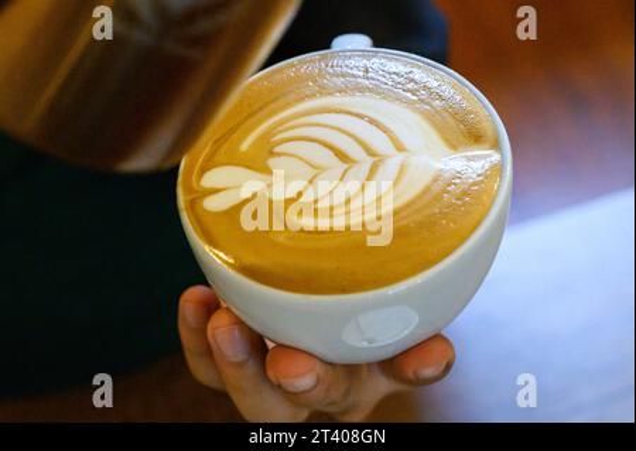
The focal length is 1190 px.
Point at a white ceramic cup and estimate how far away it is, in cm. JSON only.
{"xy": [375, 307], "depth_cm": 36.1}
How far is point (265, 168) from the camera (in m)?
0.398
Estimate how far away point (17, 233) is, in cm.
52.3
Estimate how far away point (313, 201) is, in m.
0.382
